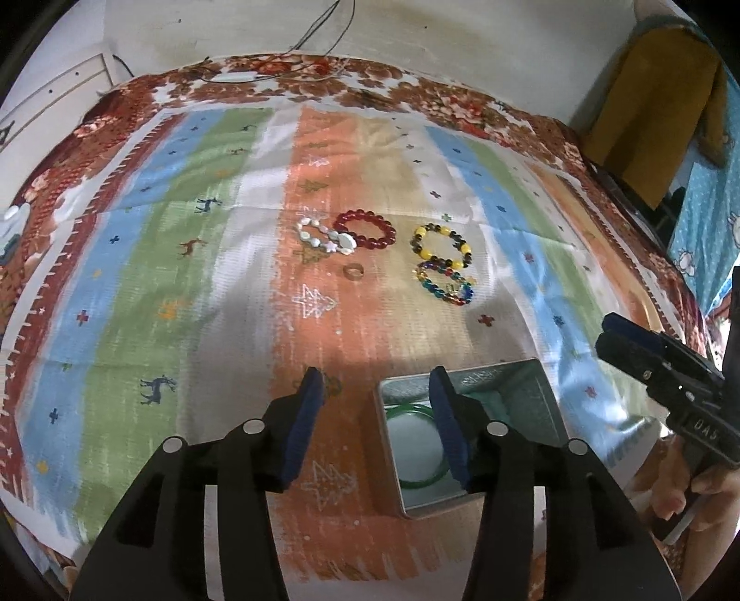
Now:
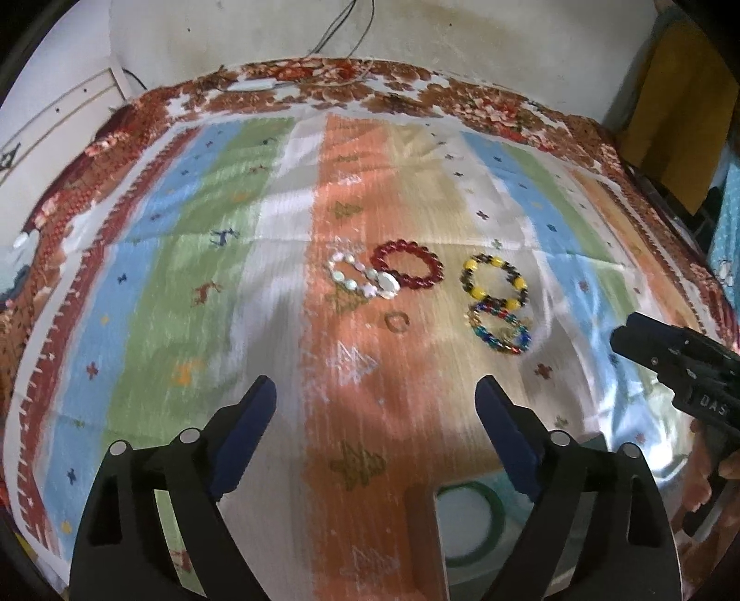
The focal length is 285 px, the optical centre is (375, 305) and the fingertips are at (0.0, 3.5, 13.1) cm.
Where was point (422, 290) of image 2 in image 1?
[376, 249]
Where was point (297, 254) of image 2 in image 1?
[271, 218]
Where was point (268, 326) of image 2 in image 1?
[244, 272]
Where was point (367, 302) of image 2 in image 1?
[329, 256]
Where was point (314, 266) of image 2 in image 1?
[285, 228]
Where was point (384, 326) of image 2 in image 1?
[342, 275]
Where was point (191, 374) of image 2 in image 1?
[176, 310]
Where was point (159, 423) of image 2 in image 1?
[144, 351]
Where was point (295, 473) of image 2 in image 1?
[263, 388]
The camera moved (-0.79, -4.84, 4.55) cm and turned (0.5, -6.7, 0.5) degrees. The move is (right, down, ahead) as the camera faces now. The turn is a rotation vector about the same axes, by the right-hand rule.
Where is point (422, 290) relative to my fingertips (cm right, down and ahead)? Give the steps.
Same point in image 1: (376, 249)
Lens distortion: small
Without the rotation = (376, 249) rotated by (-0.5, 6.7, -0.5) degrees = (409, 251)
Shift in y = 251 - 290 = -39 px
Pixels from centre = 251 - 305 = -54 px
Depth = (focal length * move down - pixels from centre * move ahead) / shift = (285 * (-4.84) - (-54) * 4.55) / (-39) = (-1379.4 - (-245.7)) / (-39) = -1133.7 / (-39) = 29.1 cm
Right of the camera = (x - centre x) * depth / focal length = (422 - 375) * 29.1 / 285 = 4.8 cm
Down from the camera = (y - centre y) * depth / focal length = (290 - 305) * 29.1 / 285 = -1.5 cm
From the fingertips = (right, down, depth) - fingertips = (4.8, -1.5, 29.1) - (0.0, 3.5, 13.1) = (4.8, -5.0, 16.0) cm
Between the fingers? no
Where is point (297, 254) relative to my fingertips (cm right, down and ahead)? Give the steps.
Same point in image 1: (271, 218)
Lens distortion: too large to triangulate
Depth: about 28.9 cm
Right of the camera: about -8.2 cm
Down from the camera: about -5.4 cm
From the fingertips = (right, down, depth) - fingertips = (-8.2, -5.4, 28.9) - (0.0, 3.5, 13.1) = (-8.2, -8.9, 15.8) cm
Between the fingers? no
